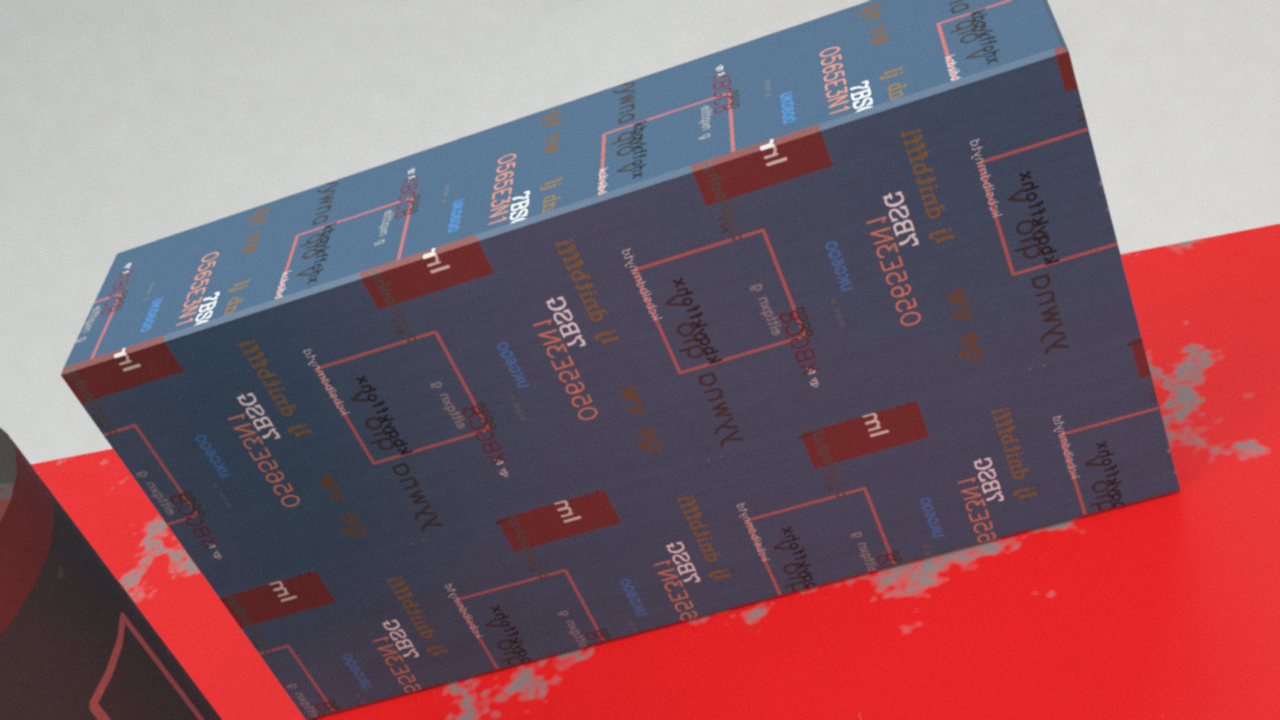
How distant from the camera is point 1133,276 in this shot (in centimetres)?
35.8

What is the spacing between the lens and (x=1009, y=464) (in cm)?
30.3

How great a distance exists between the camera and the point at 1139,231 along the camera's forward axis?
4.599 feet

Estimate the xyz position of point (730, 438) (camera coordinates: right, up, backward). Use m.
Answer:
(0.016, -0.014, -0.300)

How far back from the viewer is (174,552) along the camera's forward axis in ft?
1.338

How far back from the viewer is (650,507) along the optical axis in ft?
1.015

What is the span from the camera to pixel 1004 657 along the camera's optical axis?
29.1 cm

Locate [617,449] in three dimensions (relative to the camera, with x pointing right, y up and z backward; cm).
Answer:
(-0.4, -1.6, -30.2)

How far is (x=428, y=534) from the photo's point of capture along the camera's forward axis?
1.029 ft

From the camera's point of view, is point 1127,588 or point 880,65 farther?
point 1127,588

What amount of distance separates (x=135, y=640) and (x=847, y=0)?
5.764 ft

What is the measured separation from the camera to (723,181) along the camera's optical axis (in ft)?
0.885

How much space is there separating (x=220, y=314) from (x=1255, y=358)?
18.9 centimetres

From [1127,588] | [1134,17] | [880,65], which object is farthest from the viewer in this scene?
[1134,17]

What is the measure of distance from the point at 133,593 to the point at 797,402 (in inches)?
7.25

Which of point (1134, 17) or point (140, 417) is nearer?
point (140, 417)

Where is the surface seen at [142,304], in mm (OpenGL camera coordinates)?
(-86, 10, -301)

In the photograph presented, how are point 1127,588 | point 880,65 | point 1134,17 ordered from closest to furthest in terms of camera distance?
point 880,65 → point 1127,588 → point 1134,17

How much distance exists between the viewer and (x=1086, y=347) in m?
0.288

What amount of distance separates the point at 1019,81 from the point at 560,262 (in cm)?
7.7

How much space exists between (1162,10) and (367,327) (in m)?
1.511

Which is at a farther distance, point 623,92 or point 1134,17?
point 1134,17

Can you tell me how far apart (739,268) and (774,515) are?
0.053 metres
